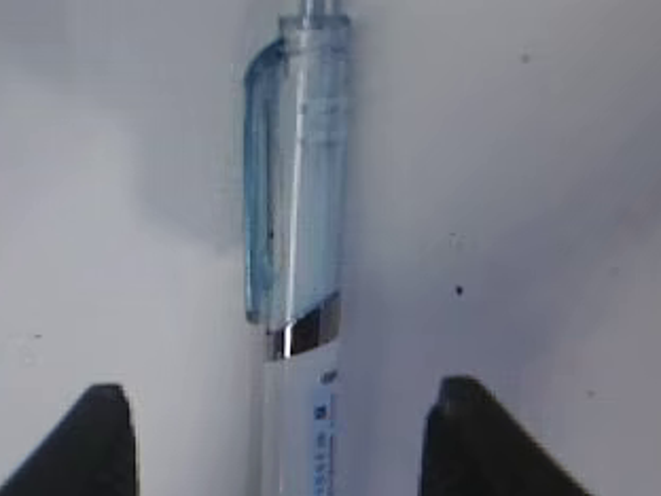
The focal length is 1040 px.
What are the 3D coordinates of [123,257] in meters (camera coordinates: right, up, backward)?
(-0.033, -0.002, -0.166)

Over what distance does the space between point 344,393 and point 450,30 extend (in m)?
0.060

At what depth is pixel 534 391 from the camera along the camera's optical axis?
0.562 feet

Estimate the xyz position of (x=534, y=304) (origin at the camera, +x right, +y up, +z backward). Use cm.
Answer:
(3.3, -0.9, -16.8)

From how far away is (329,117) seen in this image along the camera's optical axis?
0.154 metres

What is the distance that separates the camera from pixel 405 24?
0.522 ft

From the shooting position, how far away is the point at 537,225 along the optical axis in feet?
0.544

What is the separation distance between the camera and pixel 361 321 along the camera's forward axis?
0.169 metres

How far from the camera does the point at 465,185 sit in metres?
0.164

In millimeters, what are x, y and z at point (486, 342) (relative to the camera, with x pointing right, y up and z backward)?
(25, -15, -170)

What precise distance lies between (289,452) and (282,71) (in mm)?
59

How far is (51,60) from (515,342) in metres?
0.086

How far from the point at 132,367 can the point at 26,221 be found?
29 millimetres

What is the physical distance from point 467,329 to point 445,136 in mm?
31

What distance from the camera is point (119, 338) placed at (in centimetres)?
16.9

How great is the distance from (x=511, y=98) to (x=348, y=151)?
0.087ft

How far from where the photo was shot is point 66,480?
9.3 cm

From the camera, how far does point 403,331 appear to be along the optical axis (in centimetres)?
16.9
